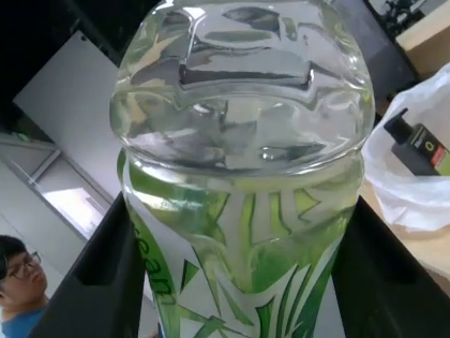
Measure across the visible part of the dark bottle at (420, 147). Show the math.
Actual size ≈ 6.8 cm
Endpoints: (404, 164), (433, 135)
Size in the image = sqrt((433 - 404)^2 + (164 - 135)^2) = 41 px
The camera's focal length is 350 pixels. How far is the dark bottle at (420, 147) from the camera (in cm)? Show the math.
Distance from the camera = focal length * actual size / size in the image = 350 * 6.8 / 41 = 58.0 cm
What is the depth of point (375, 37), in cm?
84.5
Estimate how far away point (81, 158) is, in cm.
378.9
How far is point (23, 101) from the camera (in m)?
3.730
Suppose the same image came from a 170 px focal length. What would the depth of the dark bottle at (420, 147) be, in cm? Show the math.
Distance from the camera = focal length * actual size / size in the image = 170 * 6.8 / 41 = 28.2 cm
